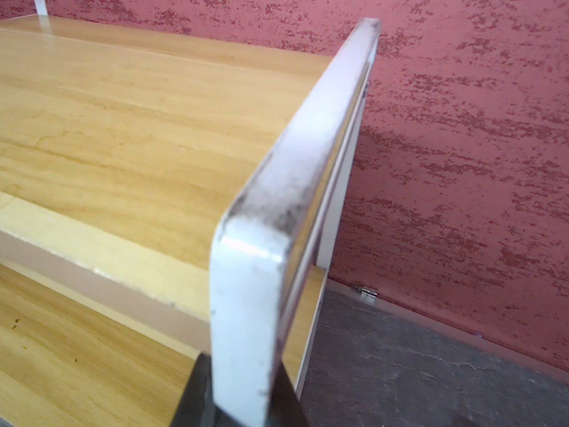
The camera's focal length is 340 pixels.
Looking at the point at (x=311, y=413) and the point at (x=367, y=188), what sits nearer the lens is the point at (x=311, y=413).
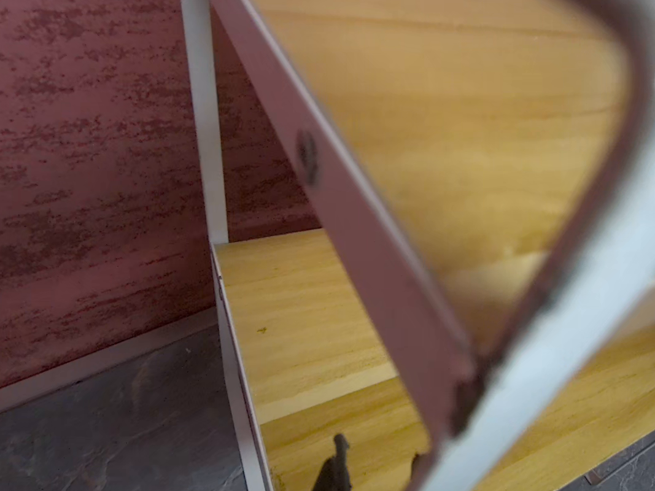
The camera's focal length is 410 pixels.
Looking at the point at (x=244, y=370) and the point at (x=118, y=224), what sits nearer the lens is the point at (x=244, y=370).
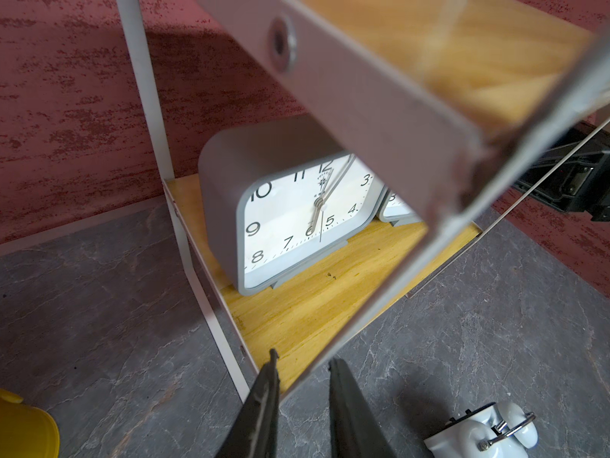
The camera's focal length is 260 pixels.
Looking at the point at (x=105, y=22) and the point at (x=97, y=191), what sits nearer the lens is the point at (x=105, y=22).
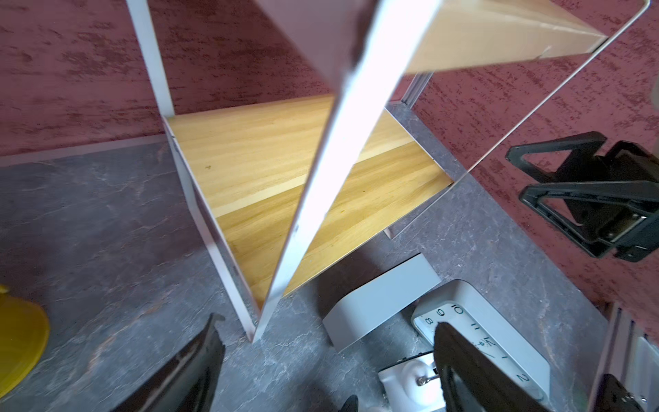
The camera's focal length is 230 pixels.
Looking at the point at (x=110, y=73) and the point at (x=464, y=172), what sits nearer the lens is the point at (x=110, y=73).
